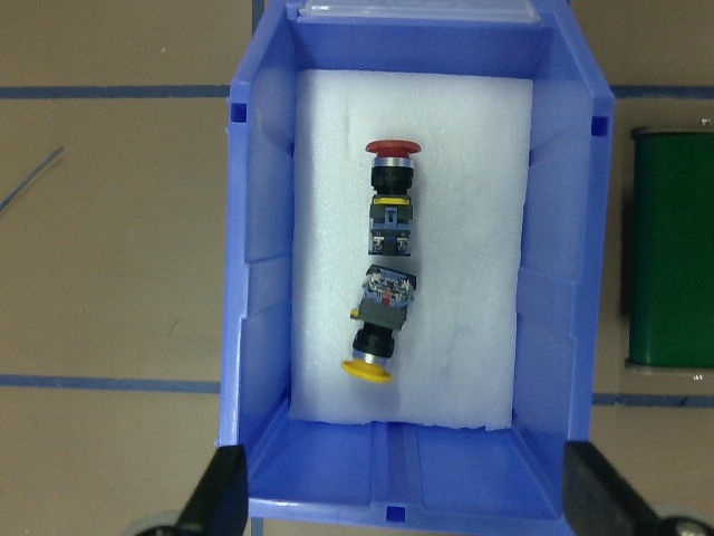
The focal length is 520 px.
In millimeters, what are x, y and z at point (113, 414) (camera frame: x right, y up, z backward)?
(-207, -122, -434)

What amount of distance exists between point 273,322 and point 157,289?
0.132 meters

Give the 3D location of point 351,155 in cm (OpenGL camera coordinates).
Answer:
(-0.6, 8.5, -38.3)

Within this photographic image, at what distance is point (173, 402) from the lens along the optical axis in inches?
16.95

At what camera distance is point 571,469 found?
0.452ft

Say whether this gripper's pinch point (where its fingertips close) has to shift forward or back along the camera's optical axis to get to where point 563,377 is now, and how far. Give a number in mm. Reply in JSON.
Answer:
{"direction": "forward", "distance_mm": 124}

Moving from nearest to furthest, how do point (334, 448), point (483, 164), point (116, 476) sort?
point (334, 448)
point (483, 164)
point (116, 476)

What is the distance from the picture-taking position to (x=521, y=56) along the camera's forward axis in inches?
14.08

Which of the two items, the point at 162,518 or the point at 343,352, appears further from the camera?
the point at 162,518

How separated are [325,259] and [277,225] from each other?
0.180 feet

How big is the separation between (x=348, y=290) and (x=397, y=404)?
0.307ft

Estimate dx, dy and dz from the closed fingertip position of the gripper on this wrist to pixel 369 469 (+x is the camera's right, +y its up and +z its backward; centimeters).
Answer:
(-0.6, -6.8, -16.5)

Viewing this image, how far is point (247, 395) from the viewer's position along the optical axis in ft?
0.993

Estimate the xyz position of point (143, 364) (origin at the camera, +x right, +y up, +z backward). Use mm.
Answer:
(-180, -79, -430)

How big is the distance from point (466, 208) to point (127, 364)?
303 millimetres

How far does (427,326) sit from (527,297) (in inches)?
2.94

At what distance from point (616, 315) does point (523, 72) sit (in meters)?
0.200

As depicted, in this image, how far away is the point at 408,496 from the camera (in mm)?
291

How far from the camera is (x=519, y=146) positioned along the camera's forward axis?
1.234ft

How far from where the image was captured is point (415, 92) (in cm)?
37.8

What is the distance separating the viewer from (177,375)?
0.429m

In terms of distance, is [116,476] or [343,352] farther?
[116,476]

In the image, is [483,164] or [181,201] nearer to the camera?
[483,164]

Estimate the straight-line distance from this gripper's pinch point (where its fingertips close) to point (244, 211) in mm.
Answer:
167

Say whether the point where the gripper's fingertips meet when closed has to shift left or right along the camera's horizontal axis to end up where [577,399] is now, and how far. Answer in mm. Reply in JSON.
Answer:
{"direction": "right", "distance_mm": 103}

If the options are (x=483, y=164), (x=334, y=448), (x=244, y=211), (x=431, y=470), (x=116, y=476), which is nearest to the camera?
(x=244, y=211)

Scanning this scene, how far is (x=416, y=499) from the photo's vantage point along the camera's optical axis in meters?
0.288
